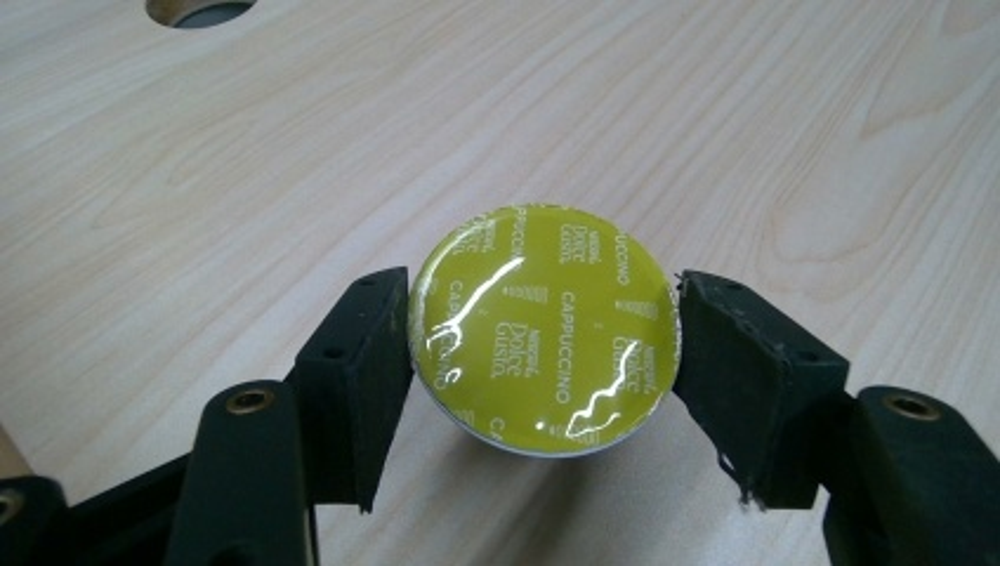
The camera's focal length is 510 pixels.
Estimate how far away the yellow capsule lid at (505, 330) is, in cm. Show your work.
Actual size ~ 4.5 cm
Opposite edges: (409, 330), (678, 330)
Size in pixels = 678 - 409 = 269 px
Depth = focal length * actual size / size in pixels = 510 * 4.5 / 269 = 8.5 cm
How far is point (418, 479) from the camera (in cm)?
12.5
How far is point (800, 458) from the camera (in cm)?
7.1
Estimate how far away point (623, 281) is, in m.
0.09
